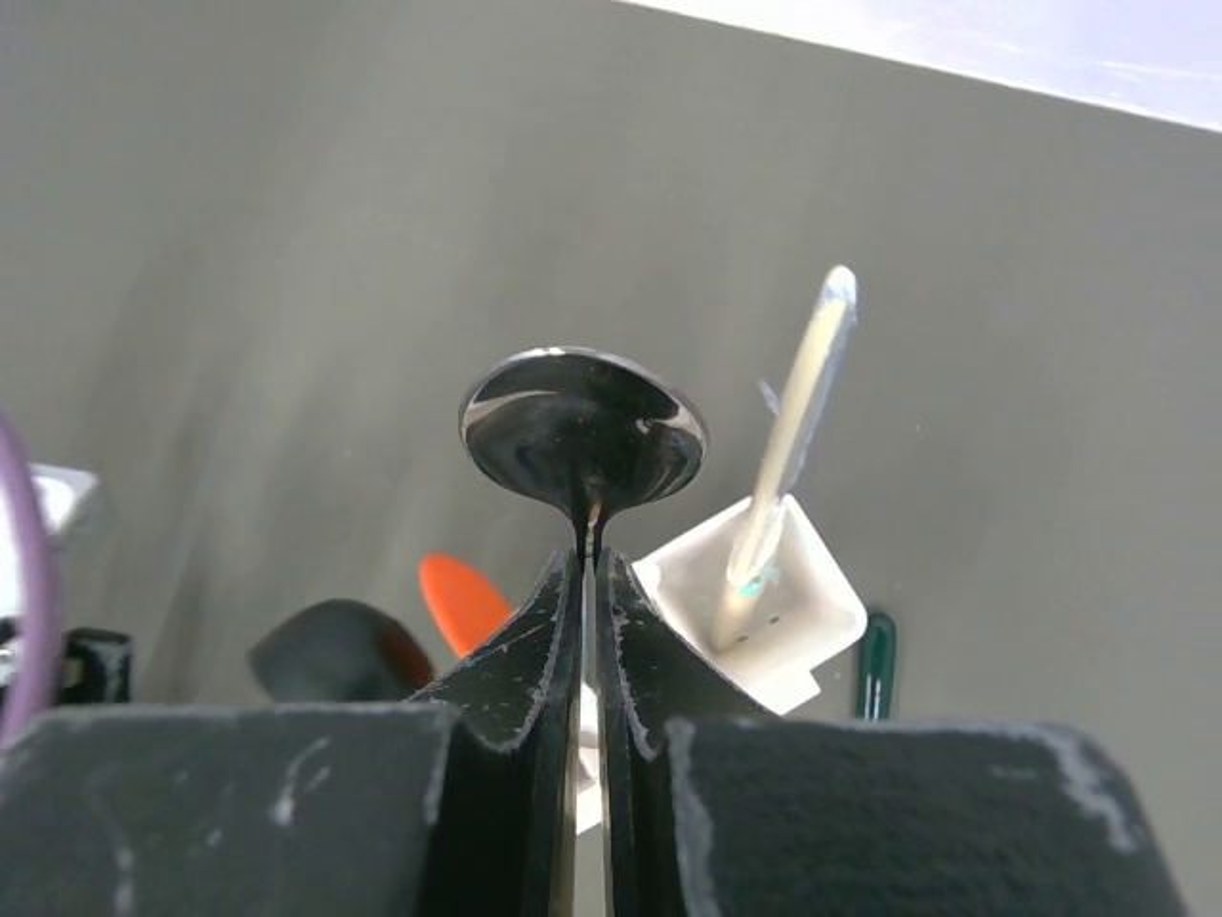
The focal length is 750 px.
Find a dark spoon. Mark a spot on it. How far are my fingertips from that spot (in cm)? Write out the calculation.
Where the fingertips would meet: at (592, 566), depth ≈ 14.9 cm
Dark spoon: at (585, 425), depth ≈ 14.0 cm
Ahead = object depth - fingertip depth = 14.0 - 14.9 = -0.9 cm
Right of the fingertips ≈ -0.1 cm
Down from the fingertips ≈ -2.8 cm
Distance = √(ahead² + right² + down²) = √((-0.9)² + (-0.1)² + (-2.8)²) = 2.9 cm
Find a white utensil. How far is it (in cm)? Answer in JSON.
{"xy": [793, 449], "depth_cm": 15.9}
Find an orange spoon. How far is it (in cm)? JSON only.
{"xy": [459, 597], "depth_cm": 19.0}
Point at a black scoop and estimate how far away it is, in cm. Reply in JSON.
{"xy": [335, 650], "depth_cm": 18.0}
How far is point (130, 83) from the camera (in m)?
0.403
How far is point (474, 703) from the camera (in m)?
0.077
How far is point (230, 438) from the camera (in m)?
0.368
